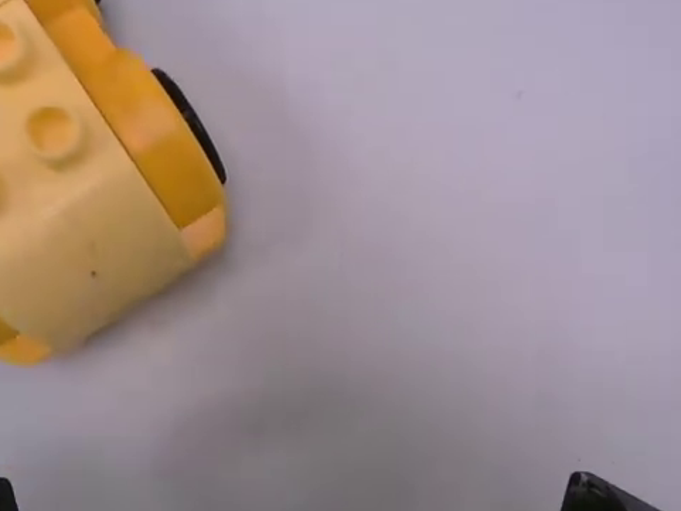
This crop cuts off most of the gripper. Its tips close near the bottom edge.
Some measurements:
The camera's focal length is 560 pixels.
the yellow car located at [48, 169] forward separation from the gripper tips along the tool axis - 17 mm.
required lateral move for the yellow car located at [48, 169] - Left.
